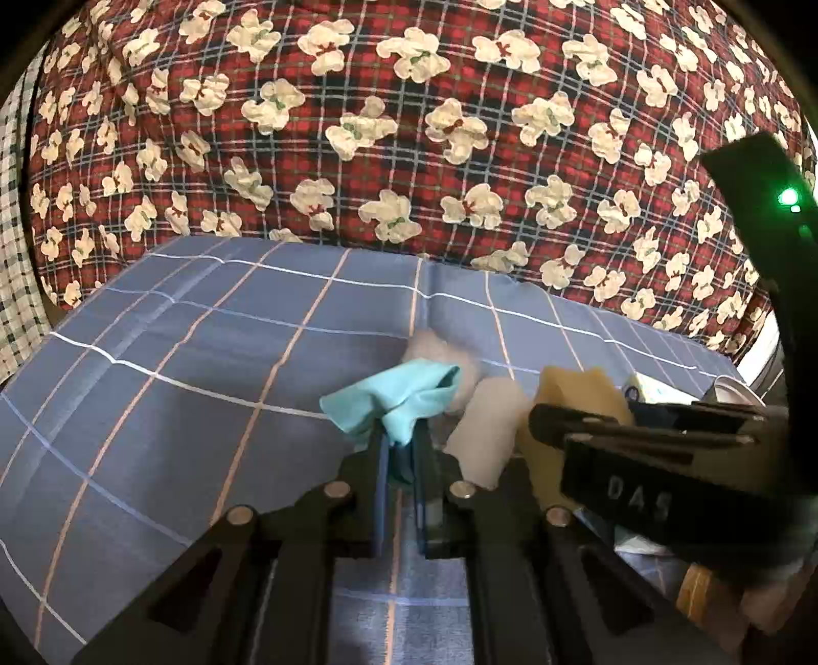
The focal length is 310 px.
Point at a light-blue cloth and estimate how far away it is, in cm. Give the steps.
Position in the image: (415, 389)
Edges: (342, 430), (459, 381)
Span in the image = √((459 − 342)² + (430 − 381)²) = 127 px
True span ≈ 5.1 cm
Distance = focal length × true span / span in the image = 310 × 5.1 / 127 = 12.4 cm
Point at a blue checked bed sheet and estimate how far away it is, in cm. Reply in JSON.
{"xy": [168, 405], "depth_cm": 15.8}
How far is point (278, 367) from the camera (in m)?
0.207
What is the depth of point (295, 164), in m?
0.304
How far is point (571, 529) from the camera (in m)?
0.058
